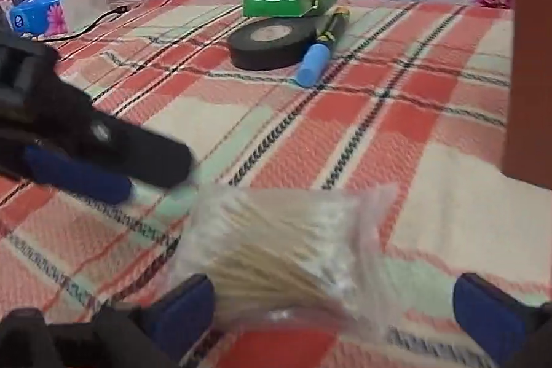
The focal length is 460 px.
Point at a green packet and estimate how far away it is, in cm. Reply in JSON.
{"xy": [254, 5], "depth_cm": 38.4}
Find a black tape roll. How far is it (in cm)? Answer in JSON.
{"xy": [268, 44], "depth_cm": 35.1}
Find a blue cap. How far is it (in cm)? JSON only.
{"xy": [316, 58], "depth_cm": 33.0}
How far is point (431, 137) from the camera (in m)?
0.261
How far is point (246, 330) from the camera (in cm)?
16.9
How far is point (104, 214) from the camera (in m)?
0.231
